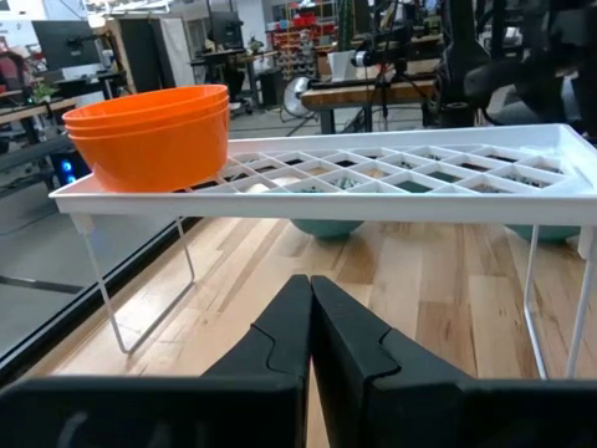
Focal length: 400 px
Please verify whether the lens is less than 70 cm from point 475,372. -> yes
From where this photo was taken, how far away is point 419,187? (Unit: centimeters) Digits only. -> 25.4
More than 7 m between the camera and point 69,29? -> no
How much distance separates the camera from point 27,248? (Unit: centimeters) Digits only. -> 276.3
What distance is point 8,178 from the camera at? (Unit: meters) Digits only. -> 3.445
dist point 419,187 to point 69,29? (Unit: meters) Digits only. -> 4.080
